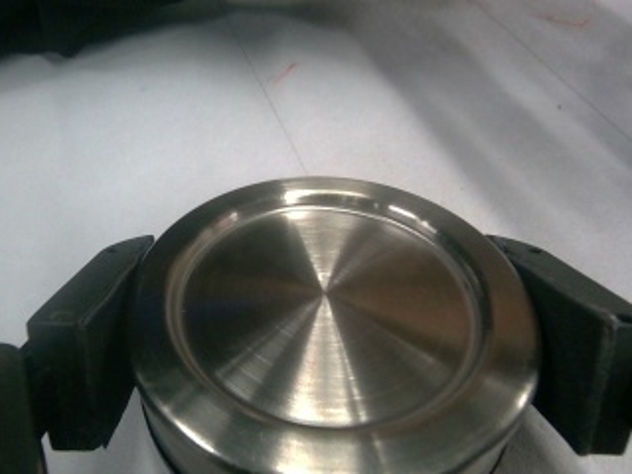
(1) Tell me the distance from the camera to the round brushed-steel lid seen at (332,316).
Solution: around 72 mm
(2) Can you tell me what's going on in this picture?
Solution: A shiny, round metal object sits between two black gripper fingers, above a pale surface with faint lines and small red marks.
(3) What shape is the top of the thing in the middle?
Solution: Round, with a raised rim
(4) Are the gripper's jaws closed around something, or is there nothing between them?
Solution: The jaws have a metal object between them.
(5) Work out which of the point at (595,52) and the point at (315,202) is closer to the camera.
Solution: the point at (315,202)
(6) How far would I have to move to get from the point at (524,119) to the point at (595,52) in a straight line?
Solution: around 44 mm
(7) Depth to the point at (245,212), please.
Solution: around 84 mm
